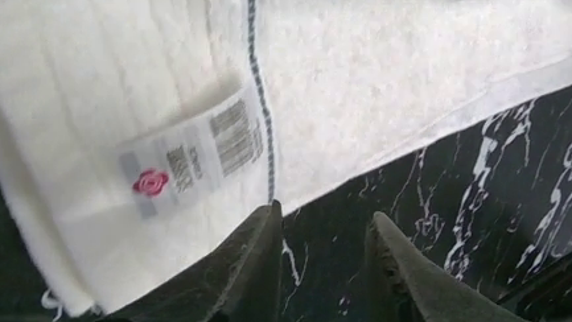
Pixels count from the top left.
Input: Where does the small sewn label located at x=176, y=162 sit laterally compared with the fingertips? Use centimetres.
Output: left by 4.0 centimetres
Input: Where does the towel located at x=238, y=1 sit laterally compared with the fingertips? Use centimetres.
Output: left by 2.3 centimetres
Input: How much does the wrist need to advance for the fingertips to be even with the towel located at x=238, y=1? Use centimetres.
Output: 5.1 centimetres
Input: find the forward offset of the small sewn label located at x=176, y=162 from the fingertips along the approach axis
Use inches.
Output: 0.6 inches
